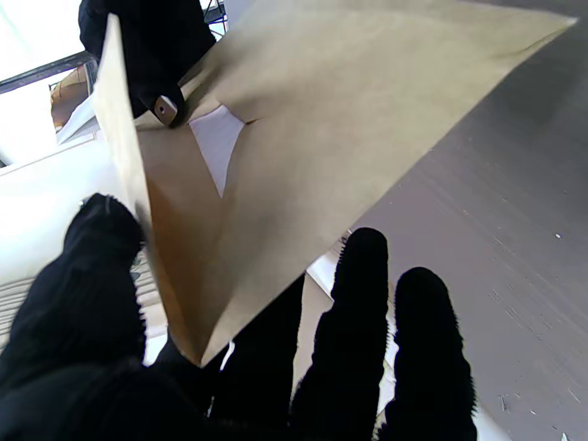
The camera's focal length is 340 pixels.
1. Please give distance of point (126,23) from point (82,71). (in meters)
3.264
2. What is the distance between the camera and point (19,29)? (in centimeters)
238.4
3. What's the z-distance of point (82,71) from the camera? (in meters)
2.685
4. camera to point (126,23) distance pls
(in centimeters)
18.5
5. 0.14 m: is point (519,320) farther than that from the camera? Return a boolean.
true
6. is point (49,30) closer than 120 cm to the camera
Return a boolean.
false
